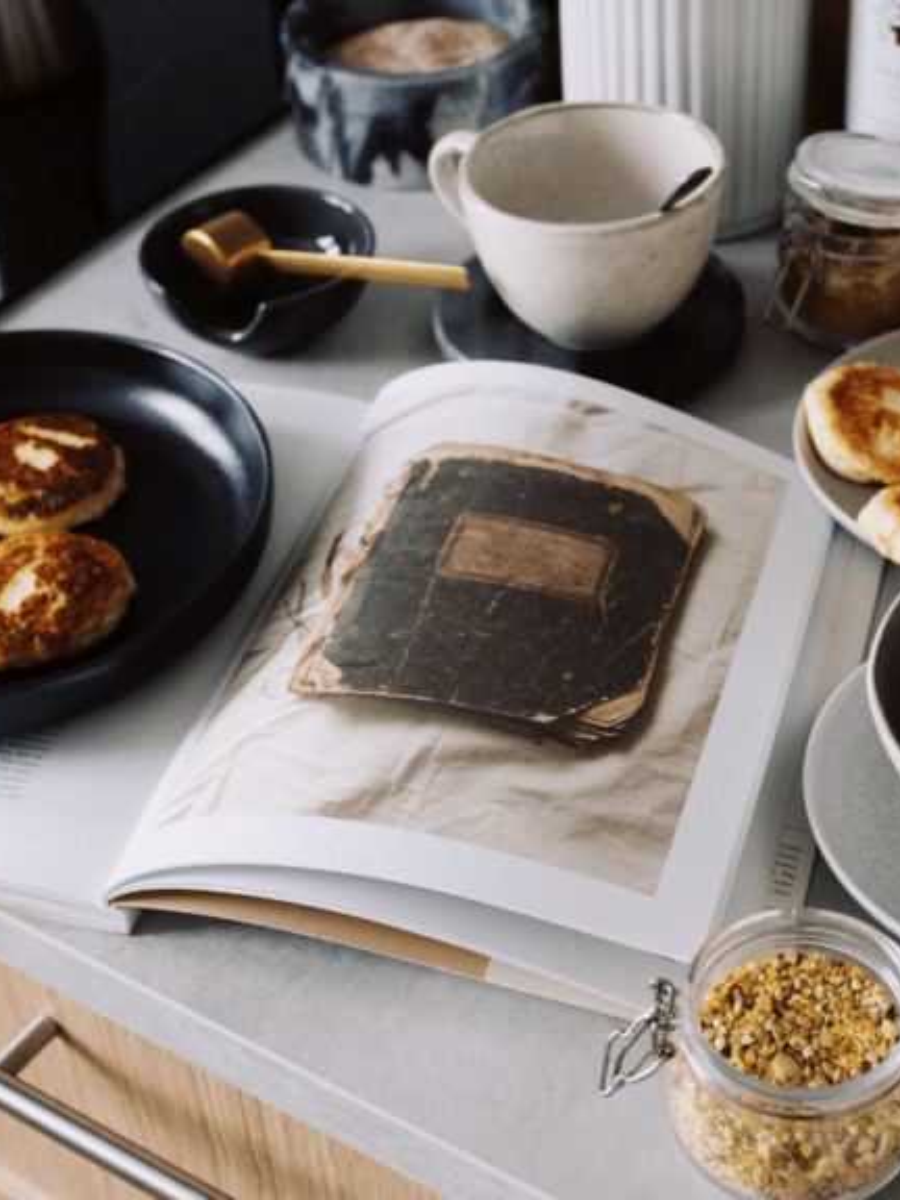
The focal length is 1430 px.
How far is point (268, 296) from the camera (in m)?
0.912
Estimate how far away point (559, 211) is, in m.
0.830
